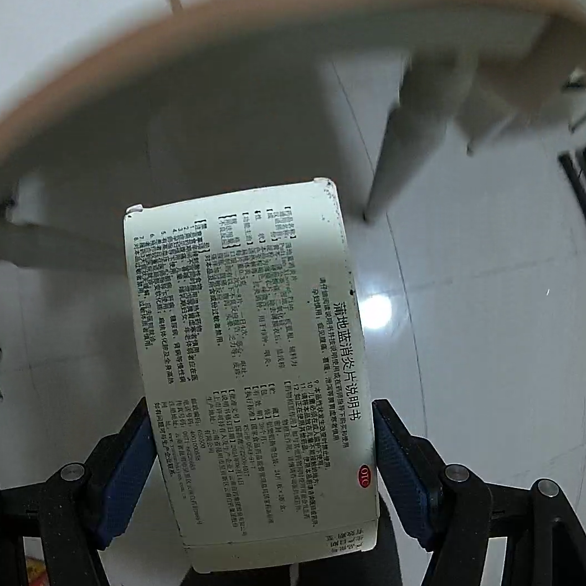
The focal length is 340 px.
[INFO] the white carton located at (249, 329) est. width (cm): 7.3
